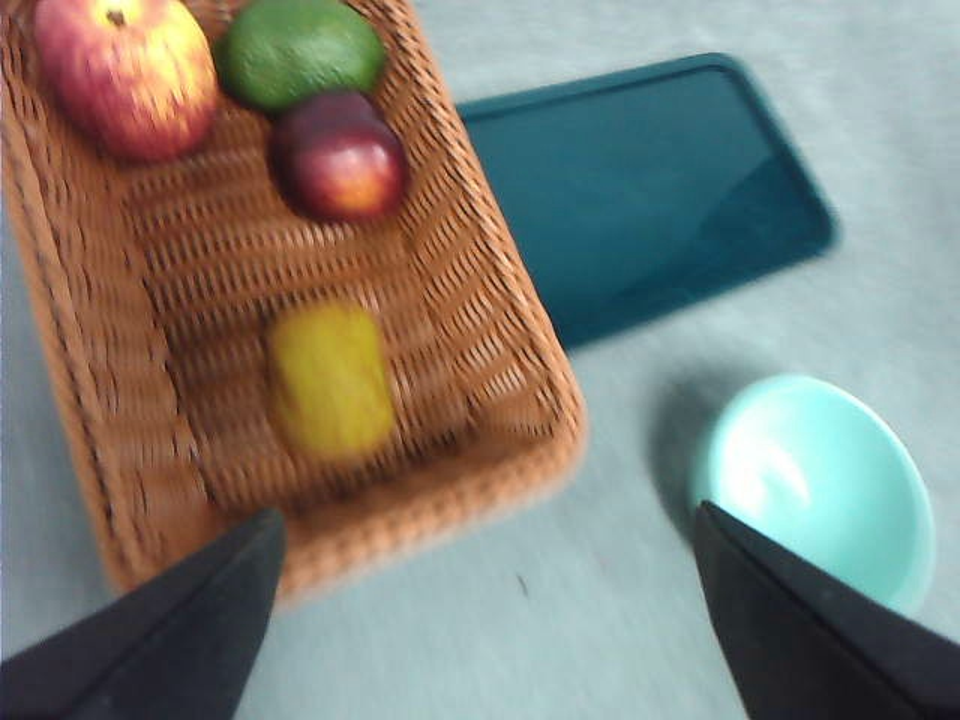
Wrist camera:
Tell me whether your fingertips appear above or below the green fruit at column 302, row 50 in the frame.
below
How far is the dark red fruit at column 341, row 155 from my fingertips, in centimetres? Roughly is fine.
23 centimeters
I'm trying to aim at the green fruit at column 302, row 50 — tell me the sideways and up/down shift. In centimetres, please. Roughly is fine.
left by 9 centimeters, up by 10 centimeters
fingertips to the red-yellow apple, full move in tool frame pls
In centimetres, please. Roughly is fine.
left by 15 centimeters, up by 8 centimeters, forward by 20 centimeters
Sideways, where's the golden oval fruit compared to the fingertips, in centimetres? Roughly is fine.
left by 7 centimeters
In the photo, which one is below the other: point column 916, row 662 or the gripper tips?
point column 916, row 662
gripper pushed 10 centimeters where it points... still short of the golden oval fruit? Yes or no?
yes
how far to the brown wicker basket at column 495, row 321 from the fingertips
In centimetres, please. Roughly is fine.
21 centimeters
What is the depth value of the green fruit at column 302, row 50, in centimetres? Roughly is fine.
33 centimeters
